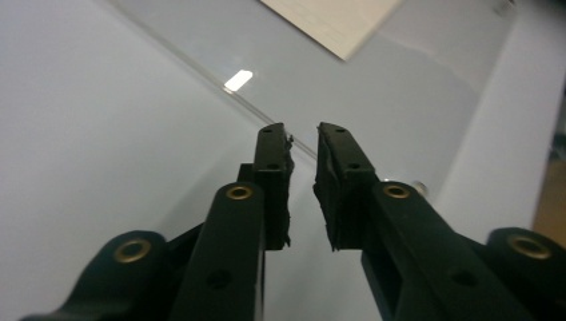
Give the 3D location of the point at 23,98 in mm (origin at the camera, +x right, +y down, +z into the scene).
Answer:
(-116, -28, 129)

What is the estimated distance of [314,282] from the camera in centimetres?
12.4

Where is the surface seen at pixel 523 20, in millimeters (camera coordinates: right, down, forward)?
(217, -126, 260)

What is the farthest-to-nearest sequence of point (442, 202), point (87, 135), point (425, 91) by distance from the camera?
point (425, 91)
point (442, 202)
point (87, 135)

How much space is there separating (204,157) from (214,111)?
0.086ft

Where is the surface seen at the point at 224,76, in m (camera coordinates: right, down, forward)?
(-0.032, -0.046, 0.159)

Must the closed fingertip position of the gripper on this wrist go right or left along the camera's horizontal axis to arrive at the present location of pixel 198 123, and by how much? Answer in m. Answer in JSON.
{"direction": "left", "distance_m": 0.047}

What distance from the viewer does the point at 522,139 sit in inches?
7.65

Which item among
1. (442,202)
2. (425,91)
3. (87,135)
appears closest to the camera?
(87,135)

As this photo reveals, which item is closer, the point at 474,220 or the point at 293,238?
the point at 293,238

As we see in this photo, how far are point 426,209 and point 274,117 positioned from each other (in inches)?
3.99

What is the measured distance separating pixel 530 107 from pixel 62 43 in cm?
30.1

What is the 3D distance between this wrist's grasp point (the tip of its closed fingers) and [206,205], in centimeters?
5.0

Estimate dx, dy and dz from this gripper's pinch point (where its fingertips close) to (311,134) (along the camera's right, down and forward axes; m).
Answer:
(0.011, -0.009, 0.048)

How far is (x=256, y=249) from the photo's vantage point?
0.190 feet

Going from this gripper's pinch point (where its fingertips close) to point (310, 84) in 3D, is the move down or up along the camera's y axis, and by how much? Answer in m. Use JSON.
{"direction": "up", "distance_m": 0.040}

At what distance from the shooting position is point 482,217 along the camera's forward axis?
0.521ft

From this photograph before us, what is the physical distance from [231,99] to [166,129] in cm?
3.7

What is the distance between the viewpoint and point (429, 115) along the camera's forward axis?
18.3 cm

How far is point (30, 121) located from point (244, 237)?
0.125 metres

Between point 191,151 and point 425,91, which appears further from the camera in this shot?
point 425,91

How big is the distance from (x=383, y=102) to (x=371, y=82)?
0.016m

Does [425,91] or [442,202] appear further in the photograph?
[425,91]

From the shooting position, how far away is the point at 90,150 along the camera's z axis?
0.126 meters

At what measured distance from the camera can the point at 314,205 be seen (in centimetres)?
13.9

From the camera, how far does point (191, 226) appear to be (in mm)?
122

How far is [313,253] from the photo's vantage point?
0.129m
